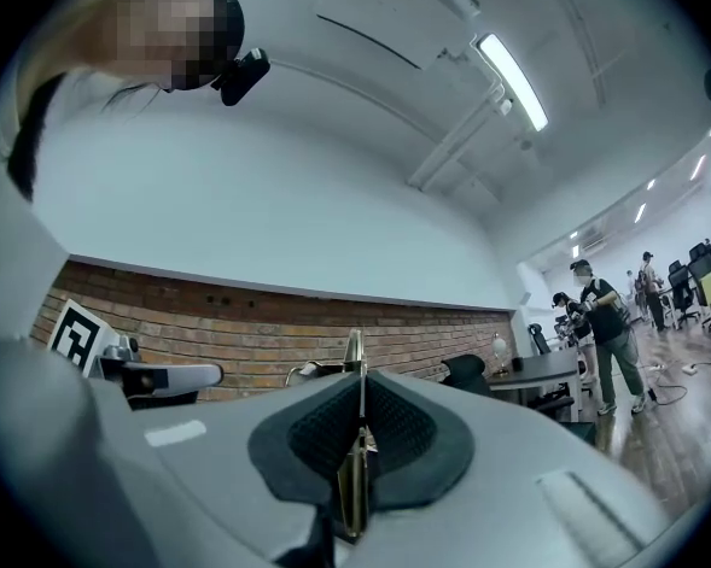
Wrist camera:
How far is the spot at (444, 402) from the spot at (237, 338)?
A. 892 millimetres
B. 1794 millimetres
A

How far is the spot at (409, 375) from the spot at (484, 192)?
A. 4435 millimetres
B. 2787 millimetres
B

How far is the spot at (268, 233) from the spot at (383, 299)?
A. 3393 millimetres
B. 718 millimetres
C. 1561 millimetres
B

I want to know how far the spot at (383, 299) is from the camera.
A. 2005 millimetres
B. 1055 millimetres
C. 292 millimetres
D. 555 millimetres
B

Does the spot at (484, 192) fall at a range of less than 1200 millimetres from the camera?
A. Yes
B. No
B

